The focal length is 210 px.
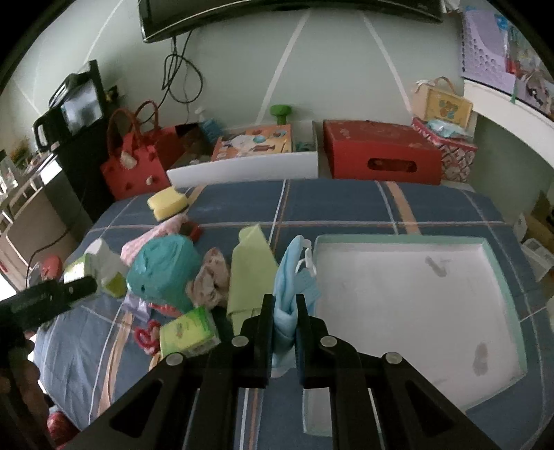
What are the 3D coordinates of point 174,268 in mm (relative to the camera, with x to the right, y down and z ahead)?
(-110, 25, 204)

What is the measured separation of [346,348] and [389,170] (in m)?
0.550

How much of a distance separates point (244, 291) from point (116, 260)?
21.0 cm

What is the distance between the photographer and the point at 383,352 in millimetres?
190

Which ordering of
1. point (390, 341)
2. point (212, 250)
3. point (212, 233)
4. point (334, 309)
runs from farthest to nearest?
point (212, 233), point (212, 250), point (334, 309), point (390, 341)

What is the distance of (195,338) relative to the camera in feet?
0.596

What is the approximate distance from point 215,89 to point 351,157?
21.42 inches

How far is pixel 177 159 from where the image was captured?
1.872ft

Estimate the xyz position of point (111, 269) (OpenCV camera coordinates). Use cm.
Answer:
(-24.9, 3.7, 24.1)

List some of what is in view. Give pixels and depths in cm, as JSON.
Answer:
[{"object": "blue face mask", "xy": [286, 289], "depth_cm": 11.4}, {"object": "white tray", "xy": [412, 291], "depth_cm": 23.2}]

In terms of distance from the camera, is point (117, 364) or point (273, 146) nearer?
point (117, 364)

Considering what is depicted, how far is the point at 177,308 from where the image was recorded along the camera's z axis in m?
0.218

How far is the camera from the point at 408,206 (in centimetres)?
34.9

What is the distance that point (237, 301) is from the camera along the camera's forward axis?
0.229 meters

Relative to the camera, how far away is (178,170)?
0.513 m

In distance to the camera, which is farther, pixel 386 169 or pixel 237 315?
pixel 386 169

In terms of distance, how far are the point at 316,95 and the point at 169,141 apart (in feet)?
1.662

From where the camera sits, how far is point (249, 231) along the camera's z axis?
287 mm
